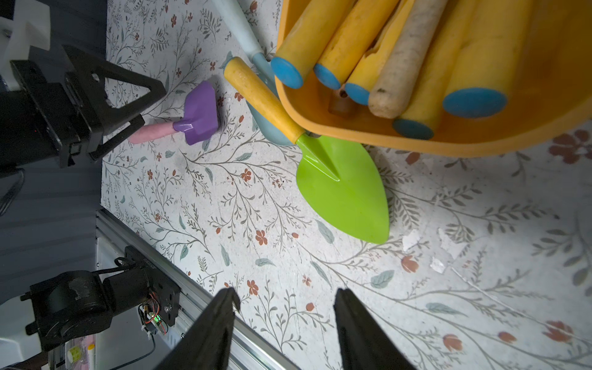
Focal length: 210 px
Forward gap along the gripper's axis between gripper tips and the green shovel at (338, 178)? About 11.8cm
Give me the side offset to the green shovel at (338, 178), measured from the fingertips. Right: 4.8cm
